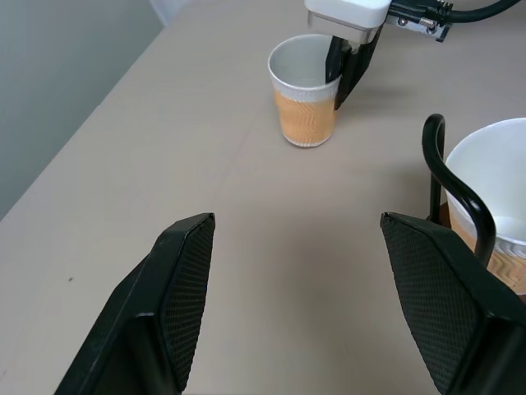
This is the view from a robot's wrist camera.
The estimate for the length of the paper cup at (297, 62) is 0.107 m.
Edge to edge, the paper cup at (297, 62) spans 0.060 m.
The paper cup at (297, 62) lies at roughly 0.323 m from the camera.
